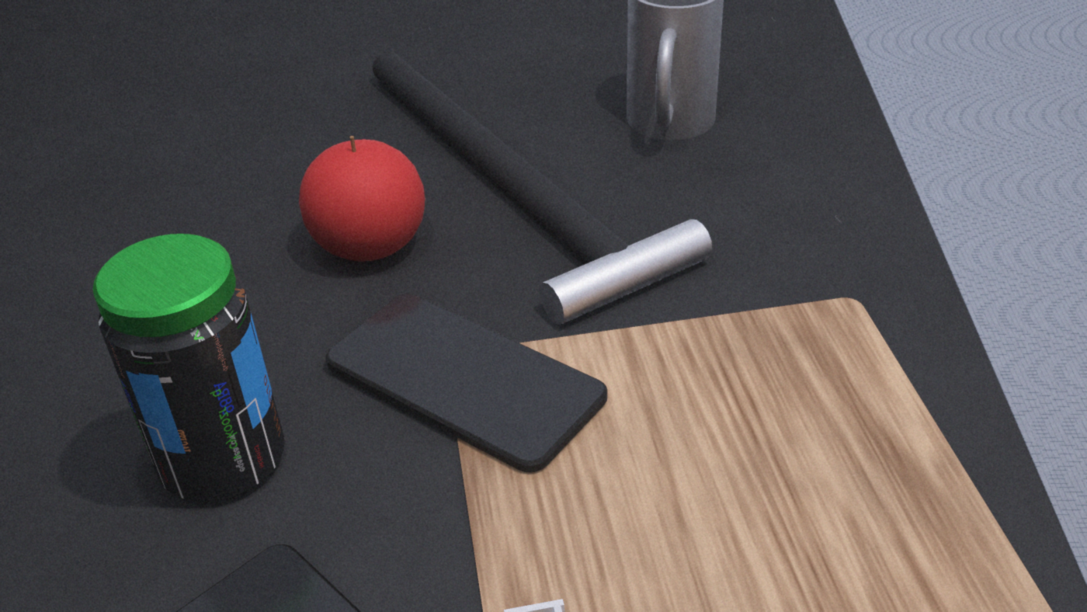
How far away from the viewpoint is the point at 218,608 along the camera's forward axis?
0.502 m

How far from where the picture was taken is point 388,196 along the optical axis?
670 millimetres

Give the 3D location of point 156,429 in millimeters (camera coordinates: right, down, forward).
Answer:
(-183, 58, 525)

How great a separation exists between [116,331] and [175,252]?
0.147 feet

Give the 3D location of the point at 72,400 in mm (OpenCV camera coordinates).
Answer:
(-265, 53, 623)

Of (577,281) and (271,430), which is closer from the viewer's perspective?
(271,430)

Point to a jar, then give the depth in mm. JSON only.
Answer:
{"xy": [190, 365], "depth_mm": 500}

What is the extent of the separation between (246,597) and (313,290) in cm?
23.5

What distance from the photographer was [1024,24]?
9.249ft

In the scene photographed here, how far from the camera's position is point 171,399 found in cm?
50.9

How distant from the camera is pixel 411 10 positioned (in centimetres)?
100.1

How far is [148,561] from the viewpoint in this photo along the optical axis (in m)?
0.534

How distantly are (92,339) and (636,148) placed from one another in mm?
390

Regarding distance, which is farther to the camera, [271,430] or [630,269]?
[630,269]

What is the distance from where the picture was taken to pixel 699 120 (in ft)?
2.654

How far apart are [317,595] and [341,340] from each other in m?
0.174

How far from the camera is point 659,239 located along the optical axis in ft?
2.214

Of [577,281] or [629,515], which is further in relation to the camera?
[577,281]
